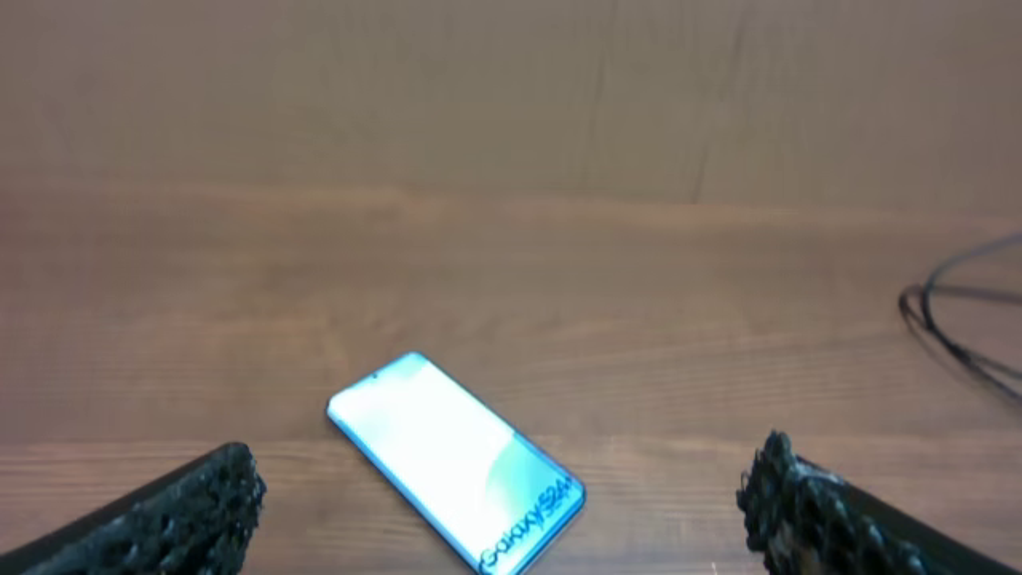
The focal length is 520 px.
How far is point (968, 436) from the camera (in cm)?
35.5
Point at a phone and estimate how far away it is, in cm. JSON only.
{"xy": [487, 487], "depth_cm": 28.6}
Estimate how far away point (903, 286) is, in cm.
51.3
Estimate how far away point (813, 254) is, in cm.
55.5
